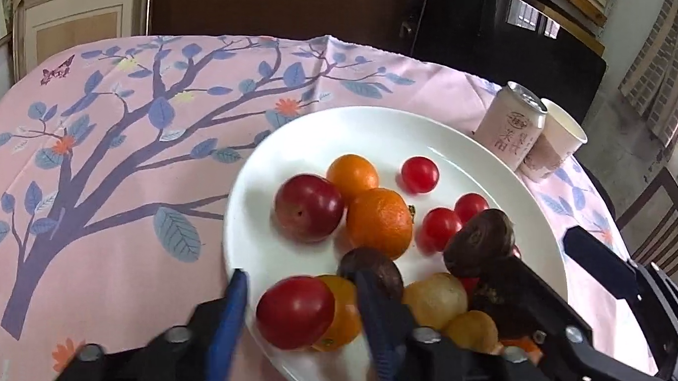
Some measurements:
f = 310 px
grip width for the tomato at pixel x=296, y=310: 3.0cm.
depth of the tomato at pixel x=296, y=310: 10.5cm.
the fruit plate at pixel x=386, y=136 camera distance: 25.6cm.
